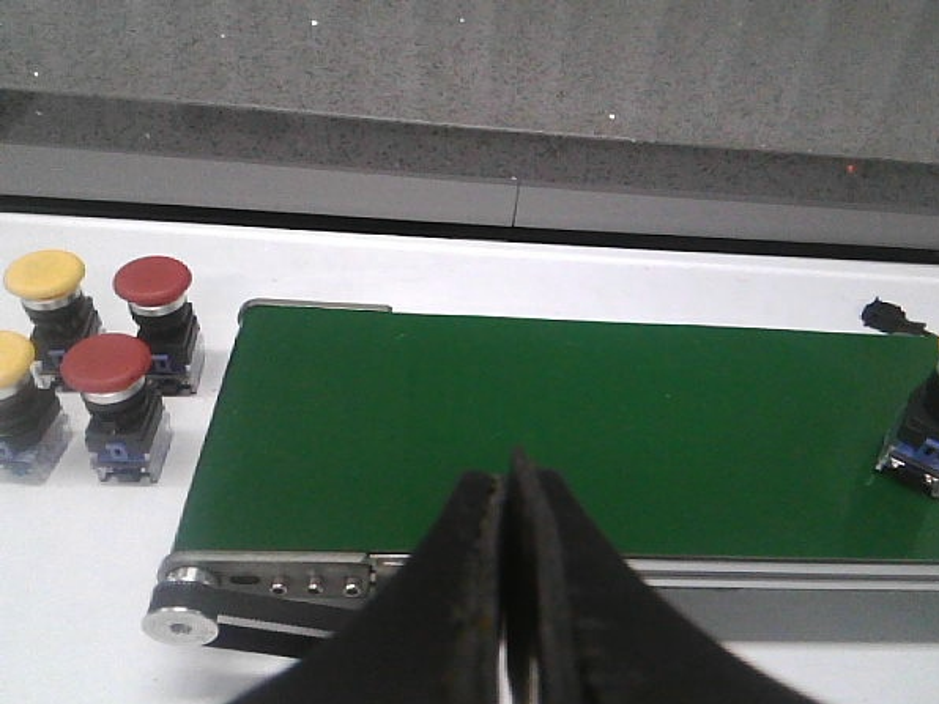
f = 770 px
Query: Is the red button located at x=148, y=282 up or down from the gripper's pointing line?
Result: Down
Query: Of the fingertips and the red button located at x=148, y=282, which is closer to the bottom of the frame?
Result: The fingertips
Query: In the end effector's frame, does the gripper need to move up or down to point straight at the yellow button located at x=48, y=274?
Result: Down
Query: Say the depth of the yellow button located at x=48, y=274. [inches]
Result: 16.0 inches
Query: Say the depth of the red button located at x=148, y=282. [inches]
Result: 16.2 inches
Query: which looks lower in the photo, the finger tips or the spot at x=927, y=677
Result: The spot at x=927, y=677
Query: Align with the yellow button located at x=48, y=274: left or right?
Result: Left
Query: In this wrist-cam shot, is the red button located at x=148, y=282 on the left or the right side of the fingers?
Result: Left
